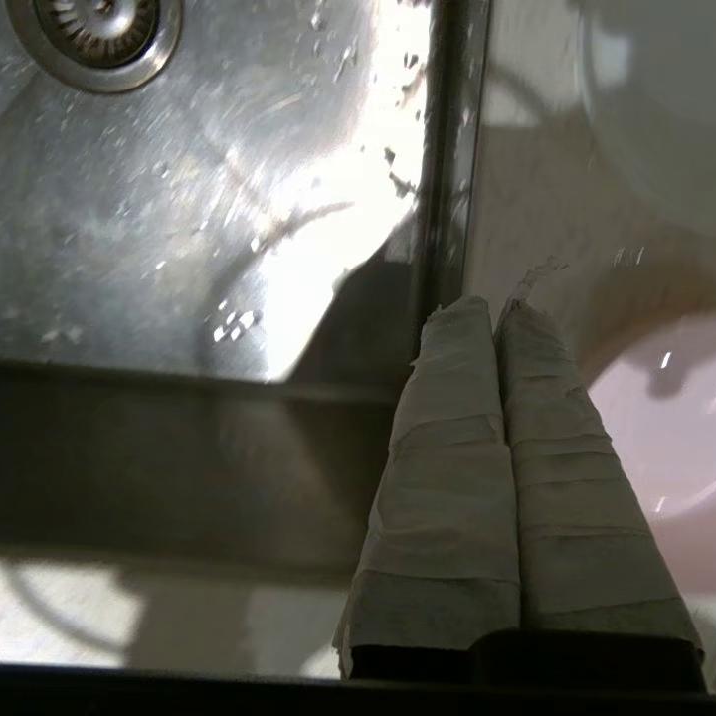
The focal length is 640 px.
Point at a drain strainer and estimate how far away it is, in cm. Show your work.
Position in the image: (101, 43)
Edges: (24, 46), (175, 46)
Size in the image = 175 - 24 = 151 px
Real size ≈ 10.5 cm
Depth = focal length × real size / size in the image = 640 × 10.5 / 151 = 44.5 cm
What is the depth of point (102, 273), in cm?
48.5
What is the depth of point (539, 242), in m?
0.272
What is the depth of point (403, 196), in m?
0.472
